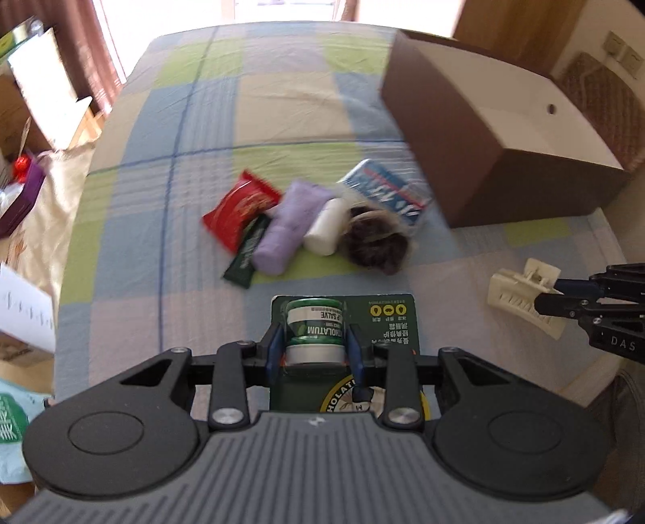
nearer of point 466,77 and point 110,88: point 466,77
point 413,371 depth from viewpoint (cm): 8.1
point 413,371 distance from point 110,88 (cm): 170.9
farther target (point 217,27, point 304,231): point 217,27
